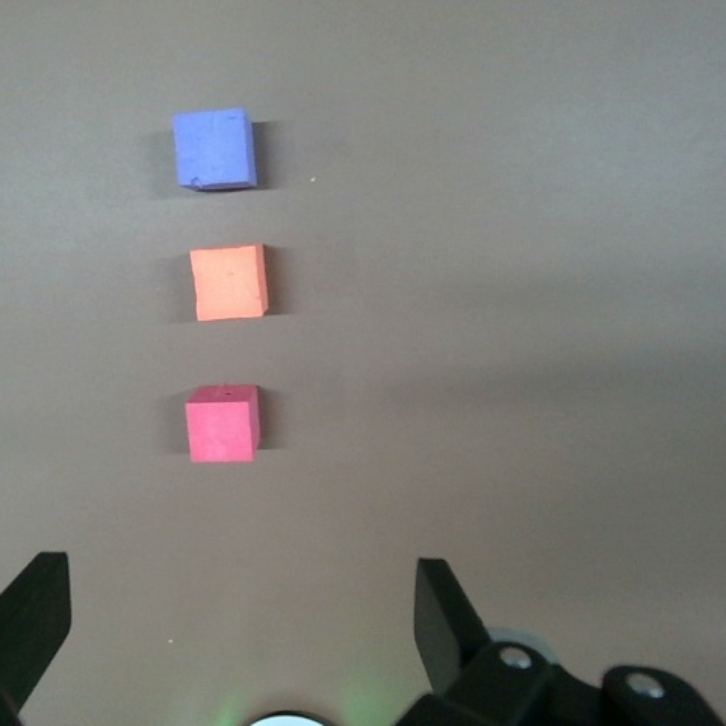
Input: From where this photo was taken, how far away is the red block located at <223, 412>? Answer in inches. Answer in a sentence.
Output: The red block located at <223, 412> sits 21.5 inches from the camera.
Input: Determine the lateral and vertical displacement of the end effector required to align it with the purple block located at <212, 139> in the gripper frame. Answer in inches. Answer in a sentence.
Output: It's 1.9 inches to the left and 8.9 inches up in the gripper's frame.
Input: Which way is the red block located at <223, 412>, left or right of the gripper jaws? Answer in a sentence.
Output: Aligning the TCP with the red block located at <223, 412> requires a shift to the left.
